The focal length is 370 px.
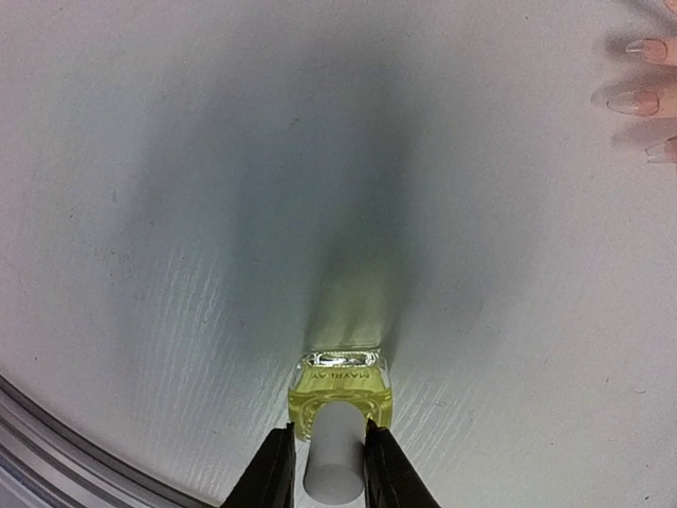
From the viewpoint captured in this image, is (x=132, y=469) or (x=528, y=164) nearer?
(x=528, y=164)

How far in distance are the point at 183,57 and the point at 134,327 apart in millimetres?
116

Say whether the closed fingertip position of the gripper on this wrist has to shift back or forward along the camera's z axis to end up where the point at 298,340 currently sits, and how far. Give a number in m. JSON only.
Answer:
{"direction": "forward", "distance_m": 0.047}

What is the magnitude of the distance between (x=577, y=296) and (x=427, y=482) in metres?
0.11

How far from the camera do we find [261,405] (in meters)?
0.14

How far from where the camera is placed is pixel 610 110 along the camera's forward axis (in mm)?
124

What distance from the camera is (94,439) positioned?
5.99 inches

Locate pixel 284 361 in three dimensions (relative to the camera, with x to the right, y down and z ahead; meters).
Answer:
(-0.019, 0.043, 0.142)

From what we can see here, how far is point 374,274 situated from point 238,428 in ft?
0.30

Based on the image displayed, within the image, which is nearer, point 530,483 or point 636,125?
point 636,125

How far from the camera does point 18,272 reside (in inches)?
5.54

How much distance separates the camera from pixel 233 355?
142mm

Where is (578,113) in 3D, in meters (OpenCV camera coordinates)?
(0.107, -0.061, 0.125)

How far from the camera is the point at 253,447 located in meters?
0.15

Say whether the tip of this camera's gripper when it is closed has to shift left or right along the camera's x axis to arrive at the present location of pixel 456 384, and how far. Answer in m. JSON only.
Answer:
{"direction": "right", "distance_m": 0.051}

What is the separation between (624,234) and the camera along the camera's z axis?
0.13 m

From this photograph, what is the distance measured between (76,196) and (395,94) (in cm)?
14.2

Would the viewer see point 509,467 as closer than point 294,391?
No

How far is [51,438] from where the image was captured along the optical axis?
0.483 ft

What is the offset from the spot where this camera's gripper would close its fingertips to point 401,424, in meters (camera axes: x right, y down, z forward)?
(0.028, 0.022, 0.051)

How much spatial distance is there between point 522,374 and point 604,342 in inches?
1.90

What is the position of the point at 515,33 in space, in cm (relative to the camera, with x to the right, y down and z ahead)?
(7.8, -9.4, 12.1)

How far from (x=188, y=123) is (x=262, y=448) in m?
0.12

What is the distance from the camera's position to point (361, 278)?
137 mm

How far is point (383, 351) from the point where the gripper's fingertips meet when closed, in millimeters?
52
